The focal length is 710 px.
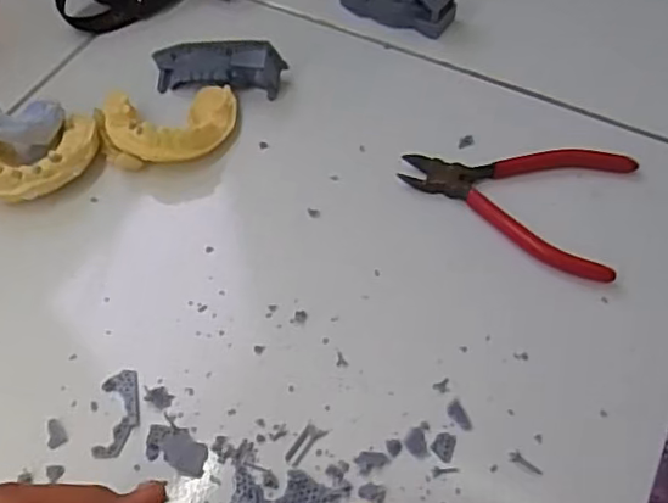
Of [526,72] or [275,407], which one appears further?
[526,72]

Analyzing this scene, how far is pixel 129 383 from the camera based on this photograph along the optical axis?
1.097 ft

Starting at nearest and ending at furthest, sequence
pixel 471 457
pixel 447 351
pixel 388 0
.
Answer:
pixel 471 457, pixel 447 351, pixel 388 0

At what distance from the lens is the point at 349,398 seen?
0.33m

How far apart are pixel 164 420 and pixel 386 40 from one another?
277 mm

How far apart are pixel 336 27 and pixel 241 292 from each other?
0.21 metres

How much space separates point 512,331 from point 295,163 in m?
0.15

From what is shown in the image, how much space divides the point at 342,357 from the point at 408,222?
0.09 meters

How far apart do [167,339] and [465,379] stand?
145 millimetres

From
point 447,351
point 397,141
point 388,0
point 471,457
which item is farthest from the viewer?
point 388,0

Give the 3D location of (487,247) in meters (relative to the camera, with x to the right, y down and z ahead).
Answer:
(0.080, -0.002, 0.367)

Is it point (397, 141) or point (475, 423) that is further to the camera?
point (397, 141)

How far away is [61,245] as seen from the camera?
1.259 ft

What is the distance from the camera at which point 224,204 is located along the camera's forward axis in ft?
1.29

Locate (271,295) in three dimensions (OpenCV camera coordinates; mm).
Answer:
(-31, 22, 358)

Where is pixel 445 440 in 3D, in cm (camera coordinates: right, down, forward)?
(5.0, 8.4, 31.0)

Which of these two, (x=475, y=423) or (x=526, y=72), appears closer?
(x=475, y=423)

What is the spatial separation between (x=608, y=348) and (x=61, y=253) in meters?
0.28

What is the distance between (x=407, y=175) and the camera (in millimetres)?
393

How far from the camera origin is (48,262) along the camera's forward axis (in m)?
0.38

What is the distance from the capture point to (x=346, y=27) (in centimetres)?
47.5

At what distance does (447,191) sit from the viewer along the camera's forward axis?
15.15 inches

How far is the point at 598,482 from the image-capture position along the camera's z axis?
0.959 feet
